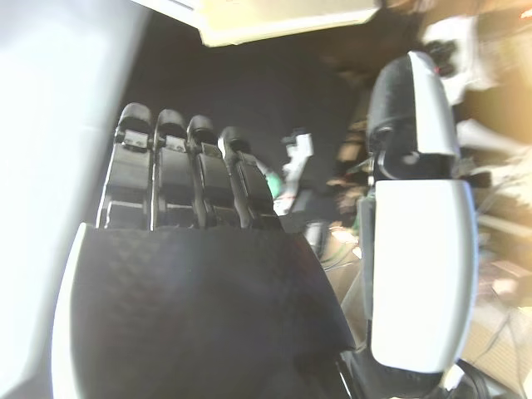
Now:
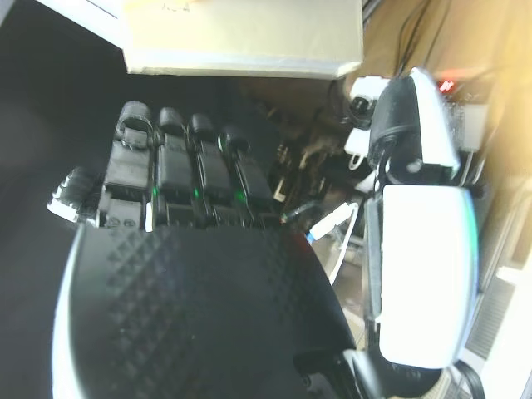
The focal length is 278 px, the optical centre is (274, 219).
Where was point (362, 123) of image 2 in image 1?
[443, 71]
